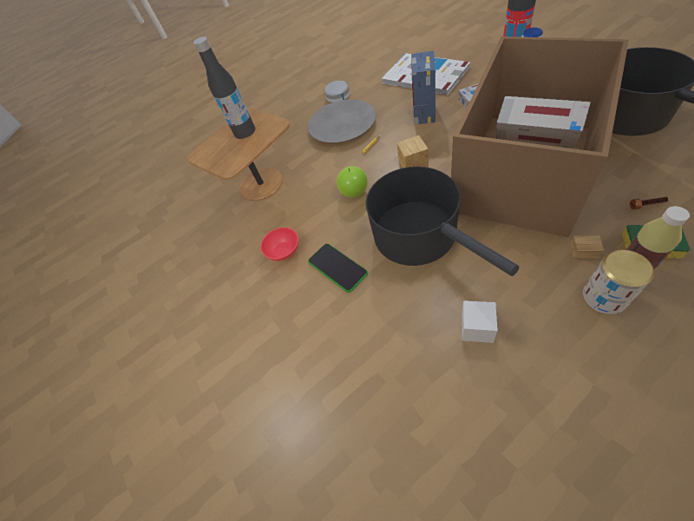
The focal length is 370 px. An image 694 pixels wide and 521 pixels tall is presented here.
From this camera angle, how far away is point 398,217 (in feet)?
2.967

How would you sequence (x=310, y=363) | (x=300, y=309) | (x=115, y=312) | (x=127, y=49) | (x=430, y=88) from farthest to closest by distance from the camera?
(x=127, y=49) → (x=430, y=88) → (x=115, y=312) → (x=300, y=309) → (x=310, y=363)

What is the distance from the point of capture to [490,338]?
0.676m

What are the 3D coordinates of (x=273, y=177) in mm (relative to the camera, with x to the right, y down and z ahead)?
(-216, -245, 1078)

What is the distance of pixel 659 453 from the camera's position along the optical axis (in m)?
0.551

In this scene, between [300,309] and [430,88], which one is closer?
[300,309]

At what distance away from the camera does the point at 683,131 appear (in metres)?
0.890

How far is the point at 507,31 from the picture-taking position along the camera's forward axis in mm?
1127

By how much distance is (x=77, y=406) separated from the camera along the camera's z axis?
2.573 ft

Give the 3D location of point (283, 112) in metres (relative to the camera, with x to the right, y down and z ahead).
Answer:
(-0.224, -0.519, 1.281)

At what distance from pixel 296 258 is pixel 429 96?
591 millimetres

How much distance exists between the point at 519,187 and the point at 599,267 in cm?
21.1

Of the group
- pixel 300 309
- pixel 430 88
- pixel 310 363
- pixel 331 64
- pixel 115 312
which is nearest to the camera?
pixel 310 363

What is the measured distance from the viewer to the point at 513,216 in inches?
31.82

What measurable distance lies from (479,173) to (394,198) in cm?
21.8

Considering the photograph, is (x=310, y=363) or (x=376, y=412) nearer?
(x=376, y=412)

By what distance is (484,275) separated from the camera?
774 millimetres

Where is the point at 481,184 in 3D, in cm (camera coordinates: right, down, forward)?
(28.5, -16.2, 77.7)

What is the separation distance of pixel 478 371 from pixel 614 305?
266 mm

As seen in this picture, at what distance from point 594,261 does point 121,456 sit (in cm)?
101.3

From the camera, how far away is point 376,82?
4.184ft

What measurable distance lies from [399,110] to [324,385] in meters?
0.872

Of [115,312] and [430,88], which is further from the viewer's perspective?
[430,88]
